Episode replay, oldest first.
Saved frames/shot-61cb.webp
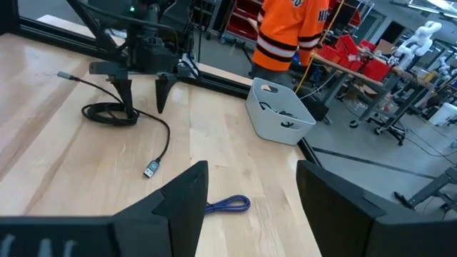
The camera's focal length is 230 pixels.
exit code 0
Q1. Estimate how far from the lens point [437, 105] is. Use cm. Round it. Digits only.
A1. 416

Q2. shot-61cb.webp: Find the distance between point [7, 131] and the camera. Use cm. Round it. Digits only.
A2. 32

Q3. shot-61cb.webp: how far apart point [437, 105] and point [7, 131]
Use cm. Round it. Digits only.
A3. 562

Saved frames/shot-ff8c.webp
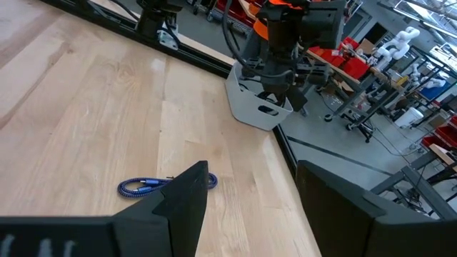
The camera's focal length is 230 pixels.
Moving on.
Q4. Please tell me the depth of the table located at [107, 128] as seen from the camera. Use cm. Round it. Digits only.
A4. 35

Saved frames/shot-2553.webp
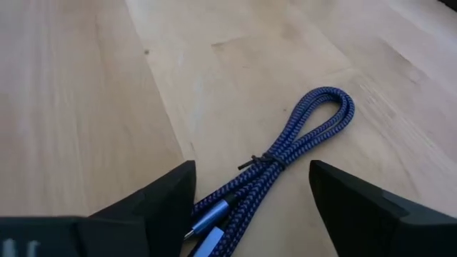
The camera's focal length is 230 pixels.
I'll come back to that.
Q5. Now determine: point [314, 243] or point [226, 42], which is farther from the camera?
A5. point [226, 42]

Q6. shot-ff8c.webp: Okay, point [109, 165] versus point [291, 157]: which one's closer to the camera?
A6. point [109, 165]

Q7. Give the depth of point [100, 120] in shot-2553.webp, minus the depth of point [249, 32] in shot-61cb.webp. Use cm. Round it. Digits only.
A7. -427

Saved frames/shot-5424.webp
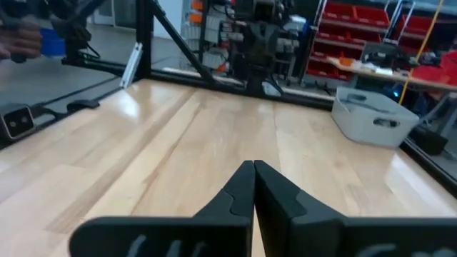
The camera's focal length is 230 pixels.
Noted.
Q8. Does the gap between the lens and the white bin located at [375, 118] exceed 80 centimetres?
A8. No.

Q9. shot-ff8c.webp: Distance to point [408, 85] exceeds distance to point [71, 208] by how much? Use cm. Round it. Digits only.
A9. 300

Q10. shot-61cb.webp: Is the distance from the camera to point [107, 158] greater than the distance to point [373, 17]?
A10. No.

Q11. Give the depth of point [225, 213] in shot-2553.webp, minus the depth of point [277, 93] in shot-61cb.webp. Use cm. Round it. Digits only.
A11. -60

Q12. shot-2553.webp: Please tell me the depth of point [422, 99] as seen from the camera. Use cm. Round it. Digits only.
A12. 16

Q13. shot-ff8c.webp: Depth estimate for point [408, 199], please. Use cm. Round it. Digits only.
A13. 239

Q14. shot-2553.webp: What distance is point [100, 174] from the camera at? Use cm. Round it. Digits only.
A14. 11

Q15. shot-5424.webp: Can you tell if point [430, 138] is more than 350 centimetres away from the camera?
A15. No.

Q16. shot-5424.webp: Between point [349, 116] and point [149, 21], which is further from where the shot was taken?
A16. point [149, 21]

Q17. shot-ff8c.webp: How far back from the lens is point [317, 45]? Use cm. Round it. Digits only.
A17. 40

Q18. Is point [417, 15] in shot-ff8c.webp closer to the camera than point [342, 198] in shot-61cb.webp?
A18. No.

